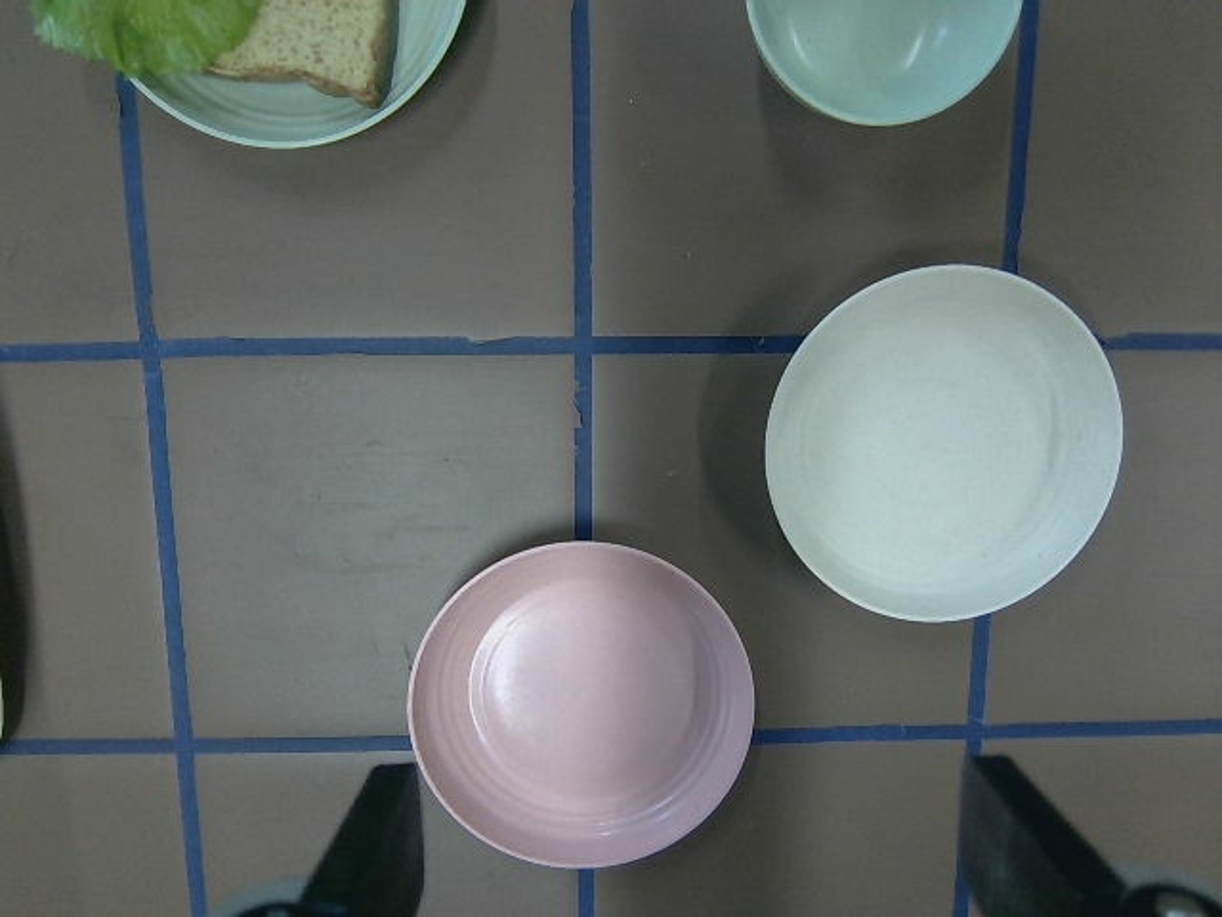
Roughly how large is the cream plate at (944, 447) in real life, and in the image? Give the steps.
Physical size: about 19.9 cm
Opposite edges: (766, 443), (1121, 443)
Size in pixels = 1121 - 766 = 355 px
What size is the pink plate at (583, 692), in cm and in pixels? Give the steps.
Physical size: about 20.0 cm
Opposite edges: (409, 704), (753, 704)
Size in pixels = 753 - 409 = 344 px
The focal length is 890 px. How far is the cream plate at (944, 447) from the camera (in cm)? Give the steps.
Distance from the camera = focal length * physical size / size in pixels = 890 * 19.9 / 355 = 49.9 cm
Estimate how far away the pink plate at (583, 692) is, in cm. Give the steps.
Distance from the camera = focal length * physical size / size in pixels = 890 * 20.0 / 344 = 51.7 cm
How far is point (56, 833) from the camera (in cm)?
54.4
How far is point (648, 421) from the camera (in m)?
0.512
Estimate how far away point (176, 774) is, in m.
0.540
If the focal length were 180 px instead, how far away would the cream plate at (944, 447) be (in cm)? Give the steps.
Distance from the camera = focal length * physical size / size in pixels = 180 * 19.9 / 355 = 10.1 cm
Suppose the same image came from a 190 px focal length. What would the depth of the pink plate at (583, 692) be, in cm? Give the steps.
Distance from the camera = focal length * physical size / size in pixels = 190 * 20.0 / 344 = 11.0 cm
